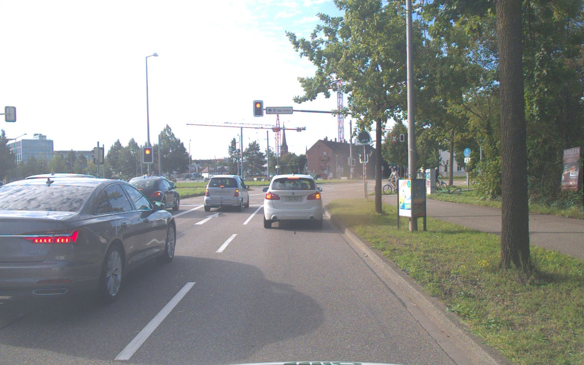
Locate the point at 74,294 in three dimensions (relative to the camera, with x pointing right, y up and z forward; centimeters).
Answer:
(-223, -109, 491)

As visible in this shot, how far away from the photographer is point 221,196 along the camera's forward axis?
2128 cm

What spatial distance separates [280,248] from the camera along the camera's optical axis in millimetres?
10579

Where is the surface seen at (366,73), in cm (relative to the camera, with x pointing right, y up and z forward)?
(230, 334, 1623)

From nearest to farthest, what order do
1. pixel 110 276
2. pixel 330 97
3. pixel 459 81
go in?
1. pixel 110 276
2. pixel 459 81
3. pixel 330 97

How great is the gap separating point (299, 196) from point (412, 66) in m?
4.93

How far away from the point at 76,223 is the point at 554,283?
5.67 metres

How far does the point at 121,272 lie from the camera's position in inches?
244

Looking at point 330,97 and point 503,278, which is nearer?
point 503,278

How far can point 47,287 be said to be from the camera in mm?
4837

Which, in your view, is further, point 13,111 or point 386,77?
point 13,111

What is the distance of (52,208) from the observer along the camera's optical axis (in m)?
5.48

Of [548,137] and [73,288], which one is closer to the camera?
[73,288]

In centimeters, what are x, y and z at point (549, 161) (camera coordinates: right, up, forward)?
(797, 55, 1551)

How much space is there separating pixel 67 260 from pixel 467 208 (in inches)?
608

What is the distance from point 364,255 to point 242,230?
5242 mm

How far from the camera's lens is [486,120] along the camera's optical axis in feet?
63.2

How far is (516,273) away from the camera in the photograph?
6.27 meters

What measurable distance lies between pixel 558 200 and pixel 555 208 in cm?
69

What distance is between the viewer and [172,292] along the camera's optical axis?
255 inches

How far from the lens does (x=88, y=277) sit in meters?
5.09

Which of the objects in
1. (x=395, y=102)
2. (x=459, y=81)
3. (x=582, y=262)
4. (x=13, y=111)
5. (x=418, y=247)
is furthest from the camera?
(x=13, y=111)

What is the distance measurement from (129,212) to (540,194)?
44.8 ft
